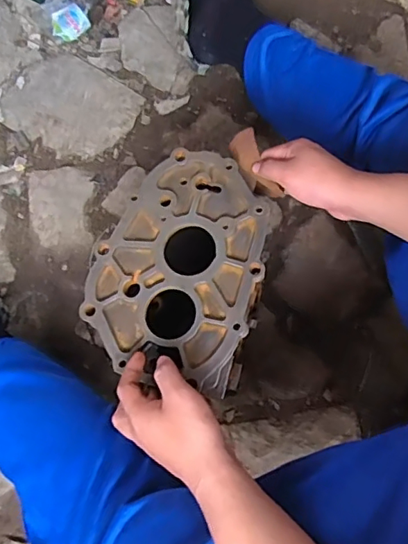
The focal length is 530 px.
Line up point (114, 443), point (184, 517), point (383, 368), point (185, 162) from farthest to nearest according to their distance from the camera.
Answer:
point (383, 368)
point (185, 162)
point (114, 443)
point (184, 517)

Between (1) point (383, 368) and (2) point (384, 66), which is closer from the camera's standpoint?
(1) point (383, 368)

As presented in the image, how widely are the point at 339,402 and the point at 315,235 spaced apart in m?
0.266

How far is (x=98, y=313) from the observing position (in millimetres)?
621

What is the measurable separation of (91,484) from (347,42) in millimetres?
803

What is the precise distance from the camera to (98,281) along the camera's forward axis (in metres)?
0.629

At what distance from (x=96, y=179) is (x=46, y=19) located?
1.072 ft

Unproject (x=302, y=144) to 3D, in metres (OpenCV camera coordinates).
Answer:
(0.112, -0.144, 0.580)

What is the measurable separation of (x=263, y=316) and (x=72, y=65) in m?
0.579

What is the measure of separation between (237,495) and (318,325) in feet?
1.389

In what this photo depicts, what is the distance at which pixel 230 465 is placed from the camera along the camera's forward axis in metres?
0.463

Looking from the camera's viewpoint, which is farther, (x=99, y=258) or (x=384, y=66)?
(x=384, y=66)

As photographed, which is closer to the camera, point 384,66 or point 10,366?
point 10,366

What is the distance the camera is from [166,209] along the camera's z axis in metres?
0.635

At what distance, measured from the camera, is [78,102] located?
3.137ft

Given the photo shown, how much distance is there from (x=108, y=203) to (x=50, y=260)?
137 millimetres

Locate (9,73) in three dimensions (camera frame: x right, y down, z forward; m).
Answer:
(-0.352, -0.363, 0.986)

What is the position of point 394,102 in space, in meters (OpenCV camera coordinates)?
(0.235, -0.209, 0.622)

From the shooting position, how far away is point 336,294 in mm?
827

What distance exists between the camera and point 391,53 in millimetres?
895

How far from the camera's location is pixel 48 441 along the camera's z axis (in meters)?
0.612

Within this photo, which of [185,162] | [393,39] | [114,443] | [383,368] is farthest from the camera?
[393,39]

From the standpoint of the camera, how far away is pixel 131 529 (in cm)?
51.1
